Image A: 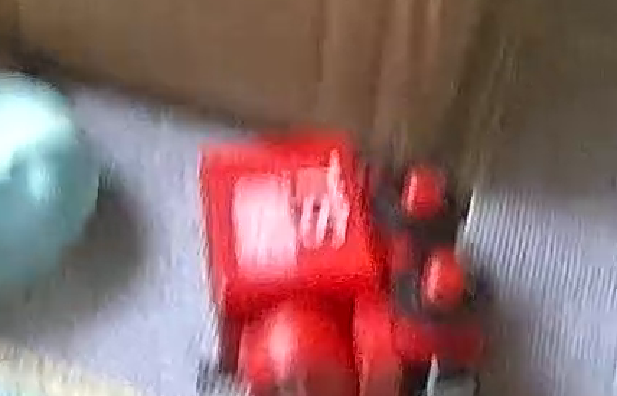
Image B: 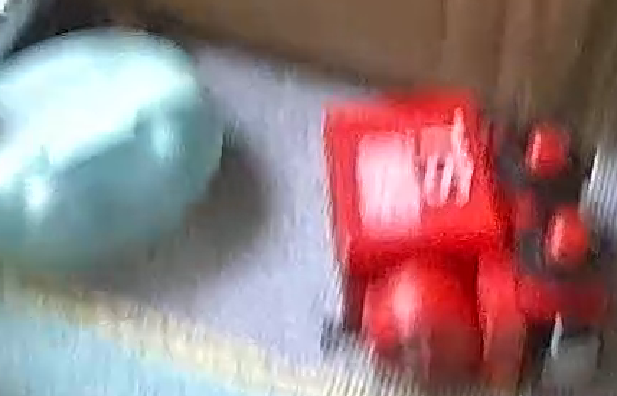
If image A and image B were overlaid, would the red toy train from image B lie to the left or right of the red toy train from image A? Right
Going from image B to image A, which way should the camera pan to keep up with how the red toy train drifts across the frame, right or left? Left
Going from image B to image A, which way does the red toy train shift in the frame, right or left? Left
